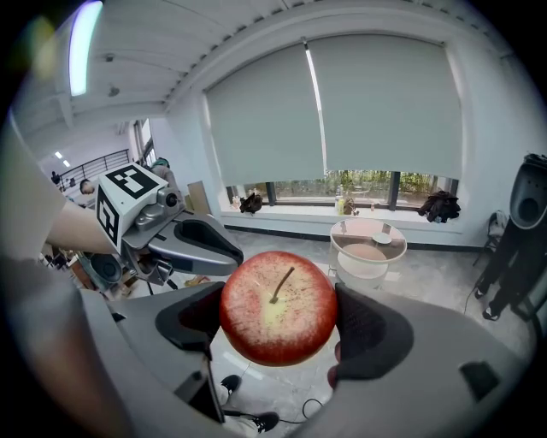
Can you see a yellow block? no
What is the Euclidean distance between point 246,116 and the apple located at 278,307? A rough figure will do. Looks like 2.2 m.
